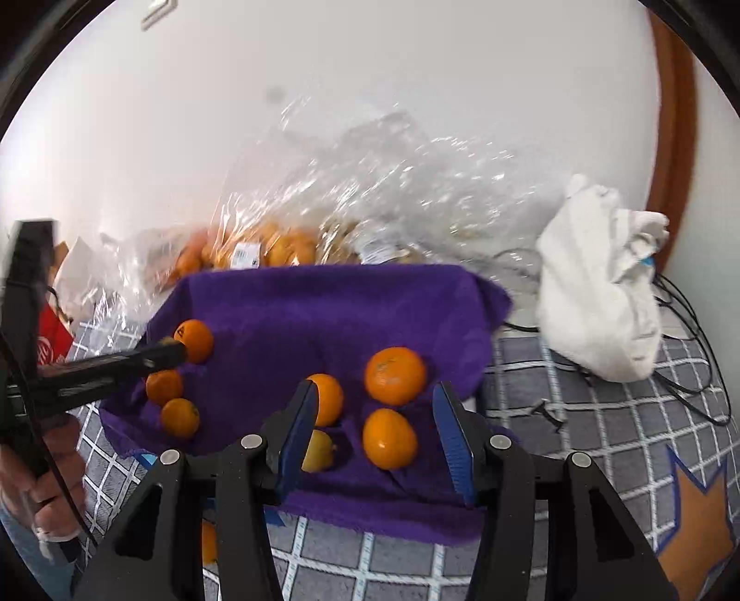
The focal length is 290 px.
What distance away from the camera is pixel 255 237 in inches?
13.85

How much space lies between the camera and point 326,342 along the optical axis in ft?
0.80

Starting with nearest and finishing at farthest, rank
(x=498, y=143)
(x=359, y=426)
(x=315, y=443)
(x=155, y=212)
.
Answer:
(x=315, y=443), (x=359, y=426), (x=498, y=143), (x=155, y=212)

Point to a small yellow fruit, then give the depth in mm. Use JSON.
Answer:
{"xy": [317, 450], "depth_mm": 156}

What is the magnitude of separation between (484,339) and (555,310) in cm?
7.4

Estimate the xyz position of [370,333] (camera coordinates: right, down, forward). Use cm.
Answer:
(-0.4, 1.6, 24.7)

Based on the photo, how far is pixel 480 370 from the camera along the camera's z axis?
0.567ft

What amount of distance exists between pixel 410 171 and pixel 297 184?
0.496ft

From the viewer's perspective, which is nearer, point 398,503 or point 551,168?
point 398,503

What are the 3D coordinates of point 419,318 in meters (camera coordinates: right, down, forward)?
(0.039, 0.003, 0.246)

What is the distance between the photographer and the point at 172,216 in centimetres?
42.2

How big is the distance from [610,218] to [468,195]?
167 millimetres

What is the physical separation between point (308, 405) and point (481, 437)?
0.190ft

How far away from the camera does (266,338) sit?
0.26m

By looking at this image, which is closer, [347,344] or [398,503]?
[398,503]

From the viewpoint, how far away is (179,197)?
0.40 m

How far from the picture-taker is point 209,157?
0.35m

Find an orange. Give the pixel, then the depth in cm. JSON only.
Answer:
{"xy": [389, 437], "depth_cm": 15.2}

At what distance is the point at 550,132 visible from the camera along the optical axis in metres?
0.27
